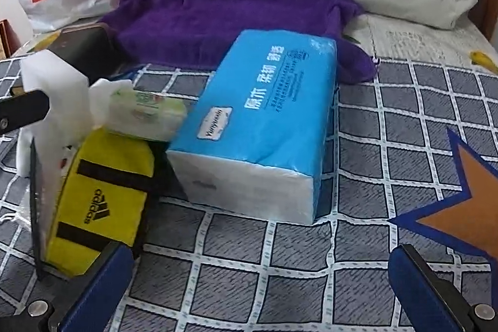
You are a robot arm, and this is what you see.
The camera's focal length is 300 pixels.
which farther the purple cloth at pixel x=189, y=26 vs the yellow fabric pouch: purple cloth
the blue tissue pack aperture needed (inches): 3.3
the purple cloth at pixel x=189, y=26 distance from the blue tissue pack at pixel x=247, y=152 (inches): 11.9
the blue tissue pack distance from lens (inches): 6.5
